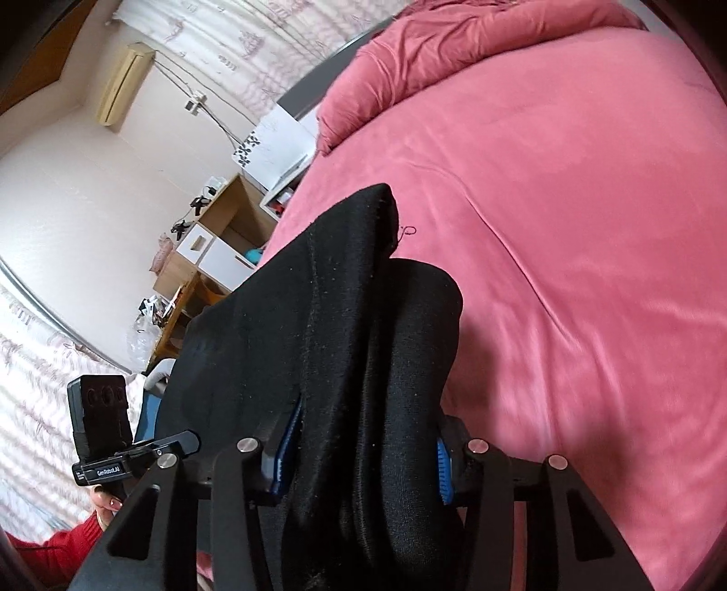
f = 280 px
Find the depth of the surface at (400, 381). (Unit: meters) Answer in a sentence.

The camera is 0.089 m from the surface at (400, 381).

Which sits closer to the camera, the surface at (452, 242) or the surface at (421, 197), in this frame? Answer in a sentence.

The surface at (452, 242) is in front.

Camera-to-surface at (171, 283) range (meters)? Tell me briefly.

Roughly 1.498 m from the viewpoint.

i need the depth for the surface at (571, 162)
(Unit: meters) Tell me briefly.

0.174 m from the camera.

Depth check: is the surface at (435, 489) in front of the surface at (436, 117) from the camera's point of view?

yes

